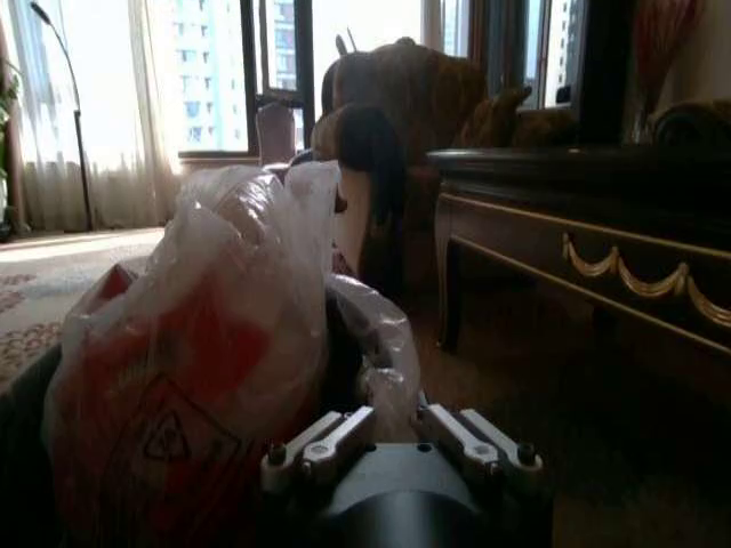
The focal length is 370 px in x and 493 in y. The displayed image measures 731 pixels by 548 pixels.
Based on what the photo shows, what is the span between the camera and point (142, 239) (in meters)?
2.992

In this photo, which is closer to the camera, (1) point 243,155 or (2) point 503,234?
(2) point 503,234

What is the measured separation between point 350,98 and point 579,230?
1573 millimetres

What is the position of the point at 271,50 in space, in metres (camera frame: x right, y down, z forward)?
(-0.977, -1.749, 3.703)

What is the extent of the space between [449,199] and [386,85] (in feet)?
3.611

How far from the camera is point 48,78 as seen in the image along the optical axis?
3.292 m

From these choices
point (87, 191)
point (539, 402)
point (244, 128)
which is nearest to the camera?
point (539, 402)

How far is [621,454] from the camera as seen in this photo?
81.4 centimetres

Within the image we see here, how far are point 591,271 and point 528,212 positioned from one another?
212 mm

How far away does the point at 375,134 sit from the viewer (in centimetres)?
154.1

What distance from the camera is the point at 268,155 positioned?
372.7 cm

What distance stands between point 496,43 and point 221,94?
2.872m

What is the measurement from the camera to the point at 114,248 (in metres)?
2.714

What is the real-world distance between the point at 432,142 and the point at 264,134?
2.232m

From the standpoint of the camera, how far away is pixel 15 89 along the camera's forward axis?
292.3 cm

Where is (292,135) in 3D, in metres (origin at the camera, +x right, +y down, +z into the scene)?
(-0.784, -1.149, 3.842)

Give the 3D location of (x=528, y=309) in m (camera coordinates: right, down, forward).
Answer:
(0.691, 0.089, 1.597)

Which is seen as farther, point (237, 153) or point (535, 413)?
point (237, 153)

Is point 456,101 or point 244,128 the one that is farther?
point 244,128

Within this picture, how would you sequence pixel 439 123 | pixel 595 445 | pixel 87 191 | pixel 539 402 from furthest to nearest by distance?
pixel 87 191 > pixel 439 123 > pixel 539 402 > pixel 595 445

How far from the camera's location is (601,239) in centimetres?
67.4

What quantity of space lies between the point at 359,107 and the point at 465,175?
0.606 metres

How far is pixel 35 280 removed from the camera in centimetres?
202.9
